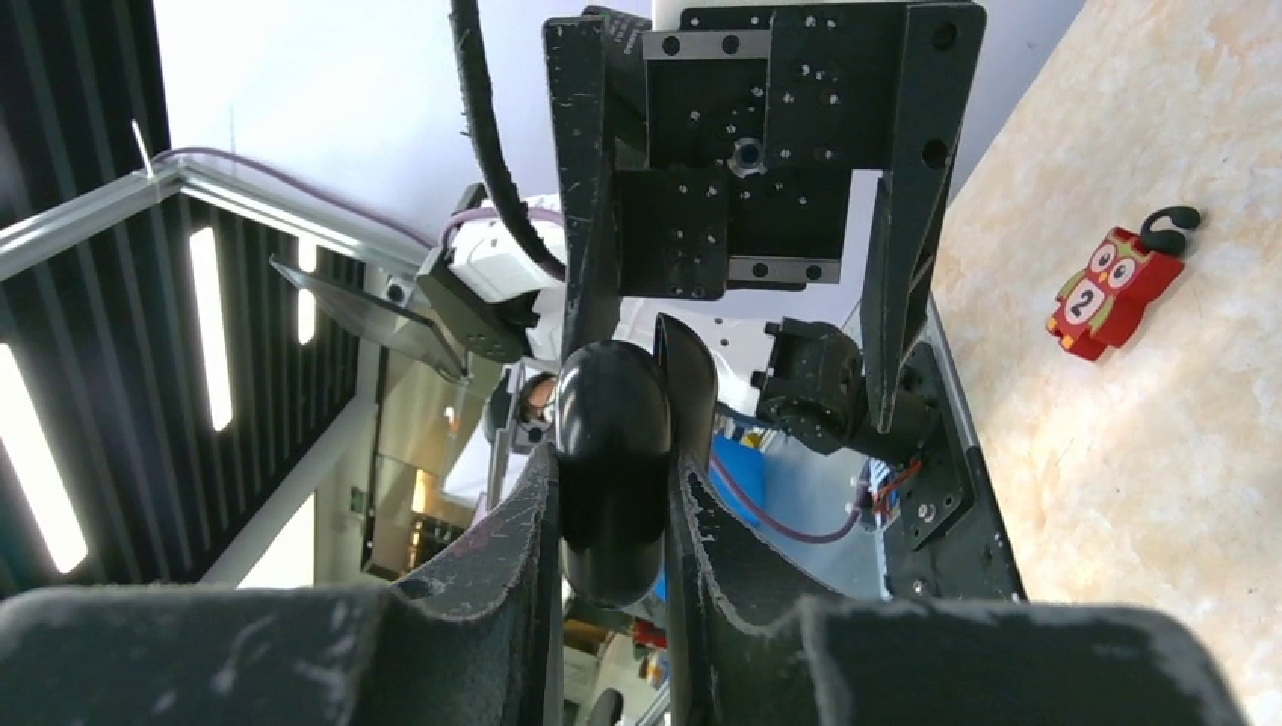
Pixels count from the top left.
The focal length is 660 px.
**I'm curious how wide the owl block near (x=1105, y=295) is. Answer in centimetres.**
Around 4.5 cm across.

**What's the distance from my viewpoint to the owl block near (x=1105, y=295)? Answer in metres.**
Its depth is about 0.368 m.

